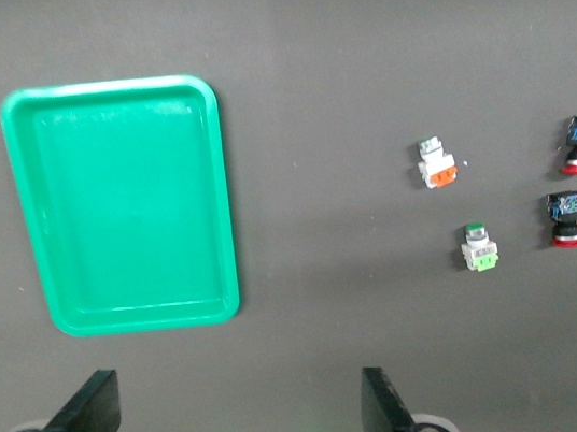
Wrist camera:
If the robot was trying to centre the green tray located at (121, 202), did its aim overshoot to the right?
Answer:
yes
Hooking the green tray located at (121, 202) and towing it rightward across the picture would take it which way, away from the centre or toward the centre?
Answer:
toward the centre
